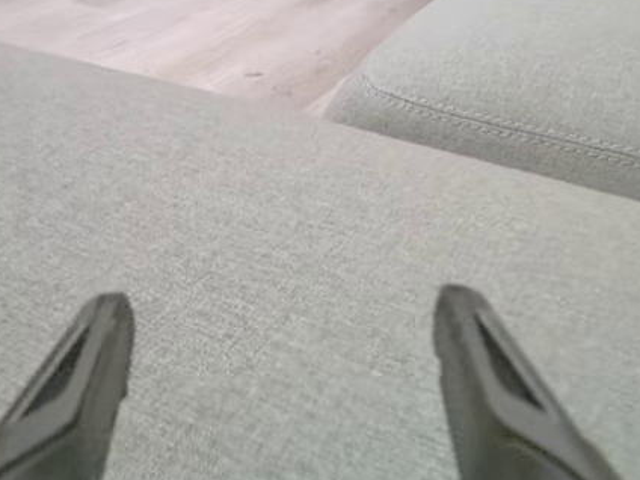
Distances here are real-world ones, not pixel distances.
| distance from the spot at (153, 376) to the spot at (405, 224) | 11 cm |
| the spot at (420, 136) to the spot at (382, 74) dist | 6 cm |
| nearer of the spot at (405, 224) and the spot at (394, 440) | the spot at (394, 440) |
